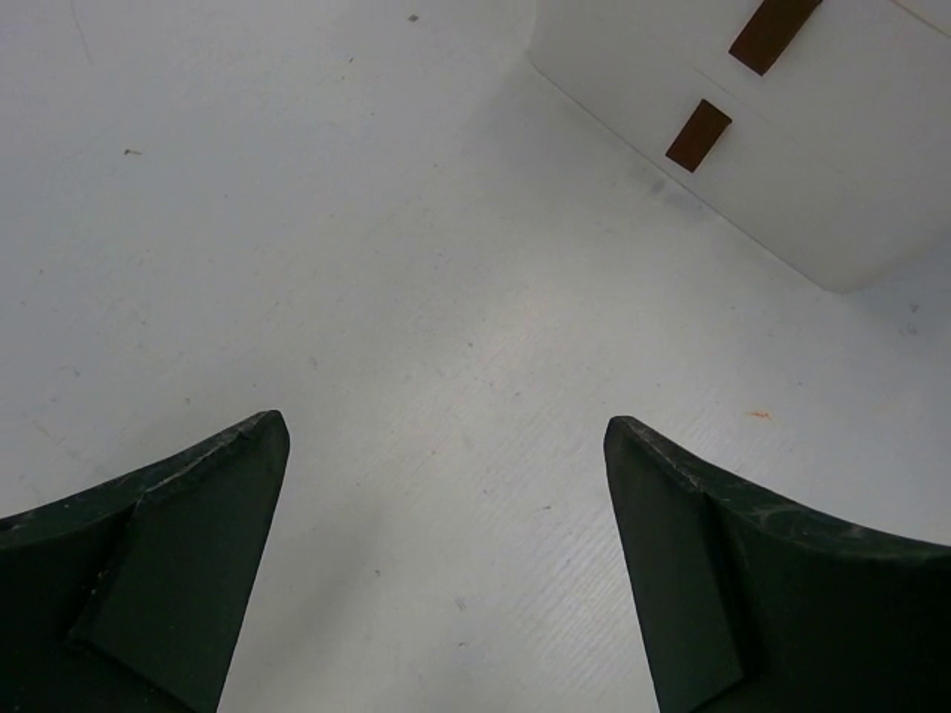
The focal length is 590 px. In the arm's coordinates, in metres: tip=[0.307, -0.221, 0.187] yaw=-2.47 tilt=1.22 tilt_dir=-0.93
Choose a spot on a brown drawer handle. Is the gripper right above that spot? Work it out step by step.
Brown drawer handle: at (708, 122)
Where the gripper would land: (432, 497)
Gap right in the image ≈ 0.146 m
Gap up in the image ≈ 0.198 m
Image right, in the arm's axes = (cos(yaw), sin(yaw)) = (cos(-2.47), sin(-2.47)) = (-0.783, -0.622)
Image up, in the arm's axes = (-sin(yaw), cos(yaw)) = (0.622, -0.783)
Move = gap right × image right + gap up × image up = 0.146 × (-0.783, -0.622) + 0.198 × (0.622, -0.783) = (0.009, -0.246) m
Target = tip + move = (0.307, -0.221) + (0.009, -0.246) = (0.316, -0.467) m
Length of the move = √(0.009² + (-0.246)²) = 0.246 m
Lined up (within 0.02 m)? 0.246 ≥ 0.02, so no
